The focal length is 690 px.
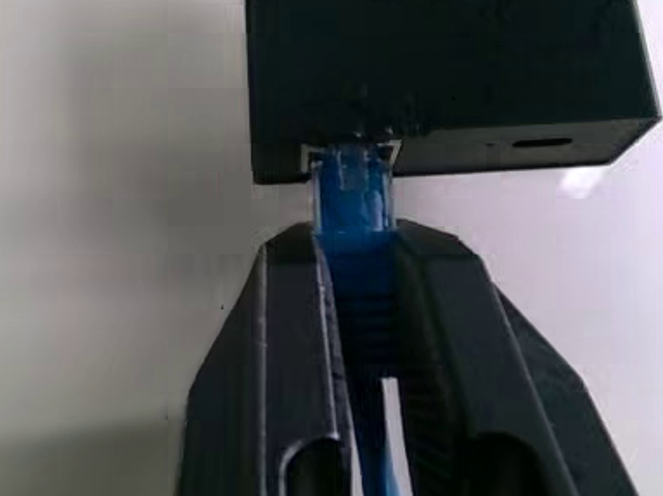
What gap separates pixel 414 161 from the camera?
3.95 inches

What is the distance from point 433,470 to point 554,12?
65 millimetres

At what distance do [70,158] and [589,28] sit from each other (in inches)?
3.46

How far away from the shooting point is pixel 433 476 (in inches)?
2.75

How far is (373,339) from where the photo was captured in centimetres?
8.9

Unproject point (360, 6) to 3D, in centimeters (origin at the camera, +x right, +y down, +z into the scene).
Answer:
(0.4, -3.4, 9.6)

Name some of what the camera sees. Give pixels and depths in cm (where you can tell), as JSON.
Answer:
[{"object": "small black box", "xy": [444, 11], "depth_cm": 9.6}, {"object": "blue Ethernet cable", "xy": [350, 203]}]

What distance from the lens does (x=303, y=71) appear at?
0.093m

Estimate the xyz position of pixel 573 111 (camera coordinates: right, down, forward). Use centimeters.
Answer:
(3.2, -1.8, 9.3)

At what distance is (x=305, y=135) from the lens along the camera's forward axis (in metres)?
0.092

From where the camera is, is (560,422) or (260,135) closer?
(560,422)

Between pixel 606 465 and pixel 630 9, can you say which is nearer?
pixel 606 465

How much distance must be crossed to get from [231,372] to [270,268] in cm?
2.0

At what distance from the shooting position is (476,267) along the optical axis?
0.081 metres

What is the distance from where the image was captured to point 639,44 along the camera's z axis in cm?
9.6

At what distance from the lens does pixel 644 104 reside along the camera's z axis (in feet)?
0.310
